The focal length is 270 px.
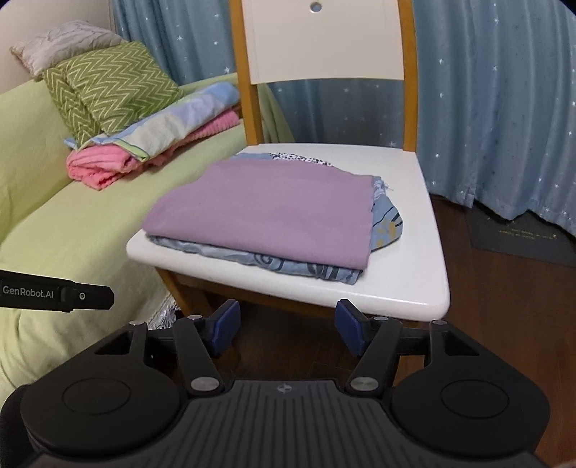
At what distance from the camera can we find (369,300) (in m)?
0.220

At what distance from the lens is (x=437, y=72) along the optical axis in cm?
65.2

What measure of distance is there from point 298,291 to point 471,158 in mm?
933

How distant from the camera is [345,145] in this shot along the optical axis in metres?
0.502

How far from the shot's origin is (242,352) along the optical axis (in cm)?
64.6

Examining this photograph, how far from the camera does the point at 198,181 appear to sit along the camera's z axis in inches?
14.09

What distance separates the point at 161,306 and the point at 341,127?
83.8 cm

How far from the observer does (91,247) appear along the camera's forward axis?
38.3 centimetres

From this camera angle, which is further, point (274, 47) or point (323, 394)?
point (274, 47)

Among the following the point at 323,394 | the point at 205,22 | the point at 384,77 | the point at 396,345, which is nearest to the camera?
the point at 323,394

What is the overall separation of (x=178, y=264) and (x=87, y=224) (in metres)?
0.314

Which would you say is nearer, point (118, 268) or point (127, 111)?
point (118, 268)

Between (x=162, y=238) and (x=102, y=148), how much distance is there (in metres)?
0.446

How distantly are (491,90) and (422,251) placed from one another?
85.4 centimetres

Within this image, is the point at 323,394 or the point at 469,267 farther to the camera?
the point at 469,267

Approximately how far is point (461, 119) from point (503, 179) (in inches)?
11.54

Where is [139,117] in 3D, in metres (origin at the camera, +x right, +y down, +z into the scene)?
(-0.454, -0.392, 0.661)

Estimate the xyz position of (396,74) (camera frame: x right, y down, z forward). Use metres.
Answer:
(0.200, -0.317, 0.392)

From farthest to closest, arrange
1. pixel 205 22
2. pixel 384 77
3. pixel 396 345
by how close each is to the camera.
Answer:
1. pixel 205 22
2. pixel 384 77
3. pixel 396 345

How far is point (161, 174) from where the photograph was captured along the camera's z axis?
0.552 meters

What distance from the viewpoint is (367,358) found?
2.68 inches

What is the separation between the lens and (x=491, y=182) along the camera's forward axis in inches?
31.87

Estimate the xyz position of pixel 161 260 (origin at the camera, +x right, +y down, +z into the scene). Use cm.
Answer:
(-15.2, 1.7, 29.8)
